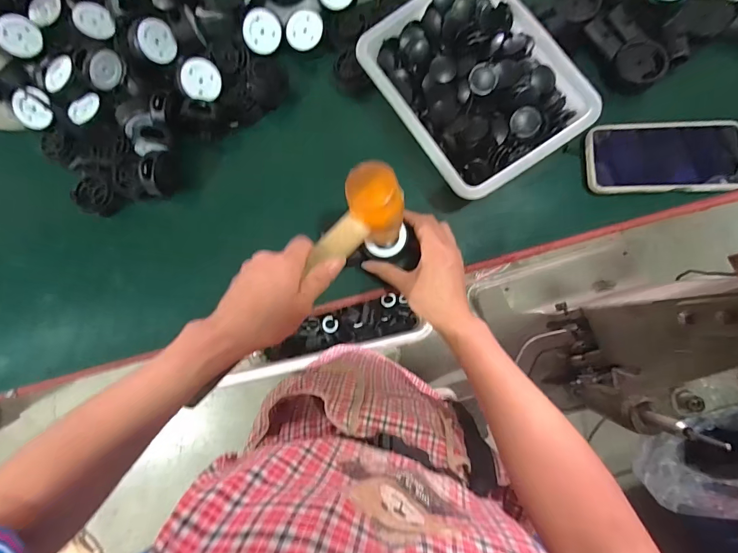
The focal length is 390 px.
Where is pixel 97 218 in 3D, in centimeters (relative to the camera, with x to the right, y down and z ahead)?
(-35.2, -7.6, 49.6)

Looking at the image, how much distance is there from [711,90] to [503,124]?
0.813 ft

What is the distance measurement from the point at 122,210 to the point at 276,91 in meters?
0.254

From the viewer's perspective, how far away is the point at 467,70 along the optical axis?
43.4 centimetres

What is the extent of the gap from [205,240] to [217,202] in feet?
0.182

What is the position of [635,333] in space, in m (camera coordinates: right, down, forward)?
(0.562, 0.120, 0.853)

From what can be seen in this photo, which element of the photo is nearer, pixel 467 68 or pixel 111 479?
pixel 111 479

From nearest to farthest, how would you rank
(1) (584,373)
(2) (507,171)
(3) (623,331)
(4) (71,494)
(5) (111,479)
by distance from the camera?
(4) (71,494), (5) (111,479), (2) (507,171), (3) (623,331), (1) (584,373)

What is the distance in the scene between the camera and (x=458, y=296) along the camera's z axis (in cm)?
41.2

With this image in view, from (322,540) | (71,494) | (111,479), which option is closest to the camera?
(322,540)

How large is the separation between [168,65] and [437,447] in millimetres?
568

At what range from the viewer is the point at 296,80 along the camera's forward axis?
51.8cm

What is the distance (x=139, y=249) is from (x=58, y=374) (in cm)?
18.9

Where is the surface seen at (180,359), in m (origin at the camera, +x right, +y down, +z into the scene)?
(-0.144, 0.063, 0.296)

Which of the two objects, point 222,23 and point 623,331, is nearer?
point 222,23

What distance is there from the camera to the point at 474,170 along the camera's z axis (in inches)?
17.11

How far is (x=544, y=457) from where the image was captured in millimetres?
316

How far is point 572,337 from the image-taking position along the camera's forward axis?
1.088 m

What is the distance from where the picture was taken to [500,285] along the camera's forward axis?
122.5cm

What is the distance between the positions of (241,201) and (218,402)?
105.3 cm

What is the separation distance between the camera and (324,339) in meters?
1.215

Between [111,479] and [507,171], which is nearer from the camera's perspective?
[111,479]

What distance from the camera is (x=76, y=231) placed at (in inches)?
19.34
